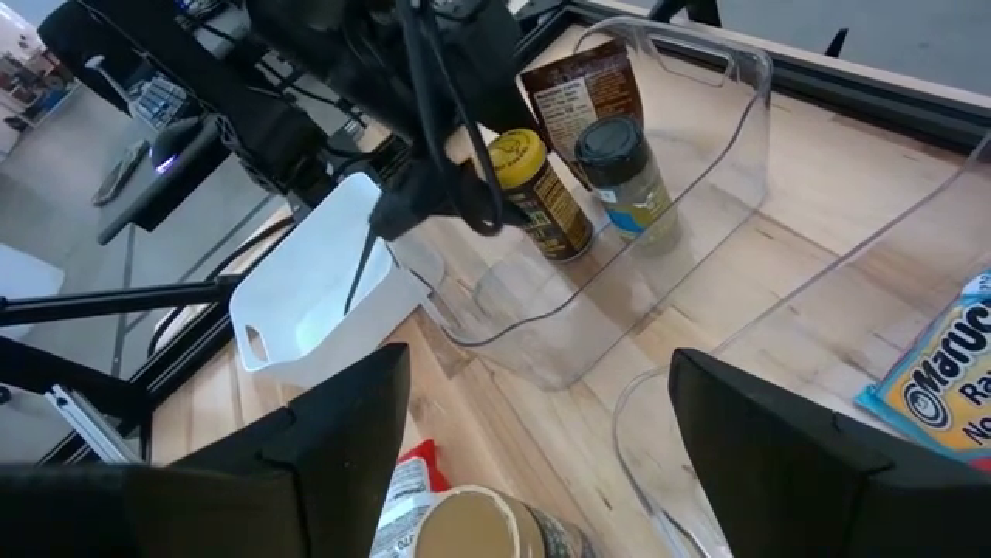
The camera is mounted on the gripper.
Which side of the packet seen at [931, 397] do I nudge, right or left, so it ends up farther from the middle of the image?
Left

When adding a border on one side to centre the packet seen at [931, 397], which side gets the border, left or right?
Right

